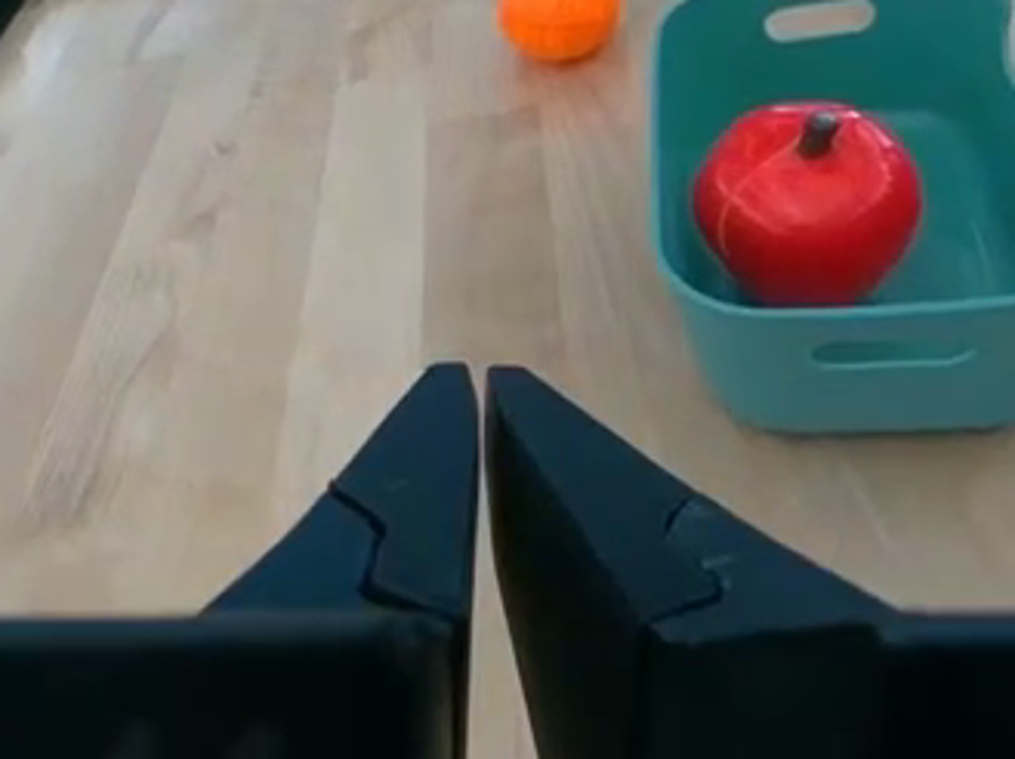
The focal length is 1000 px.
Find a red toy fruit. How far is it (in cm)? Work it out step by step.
Position in the image: (806, 183)
Opposite edges: (731, 126), (881, 277)
Span in pixels = sqrt((881 - 731)**2 + (277 - 126)**2) = 213 px
True span ~ 5.6 cm
Depth = focal length * true span / span in pixels = 1000 * 5.6 / 213 = 26.3 cm
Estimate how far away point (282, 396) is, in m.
0.330
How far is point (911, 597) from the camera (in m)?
0.225
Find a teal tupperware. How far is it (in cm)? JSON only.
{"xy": [945, 356], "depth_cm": 23.0}
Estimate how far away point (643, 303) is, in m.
0.313
